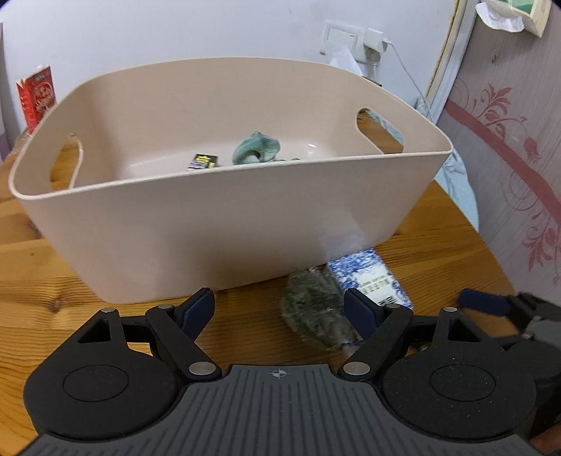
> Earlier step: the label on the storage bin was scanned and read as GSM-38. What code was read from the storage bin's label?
GSM-38
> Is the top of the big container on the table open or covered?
Open
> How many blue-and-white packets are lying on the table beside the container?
One
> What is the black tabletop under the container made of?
The tabletop is brown wood, not black
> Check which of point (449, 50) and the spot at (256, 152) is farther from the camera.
point (449, 50)
